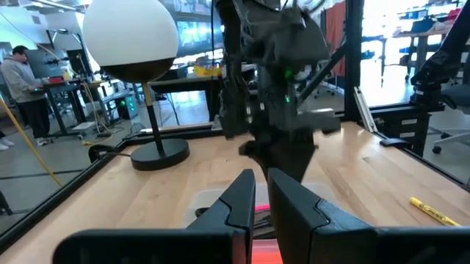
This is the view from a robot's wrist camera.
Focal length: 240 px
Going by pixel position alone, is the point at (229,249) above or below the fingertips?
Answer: Below
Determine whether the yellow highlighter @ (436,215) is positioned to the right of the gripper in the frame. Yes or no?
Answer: Yes
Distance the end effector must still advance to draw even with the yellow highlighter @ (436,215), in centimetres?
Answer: 17.5 centimetres
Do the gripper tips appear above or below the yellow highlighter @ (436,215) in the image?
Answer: Above
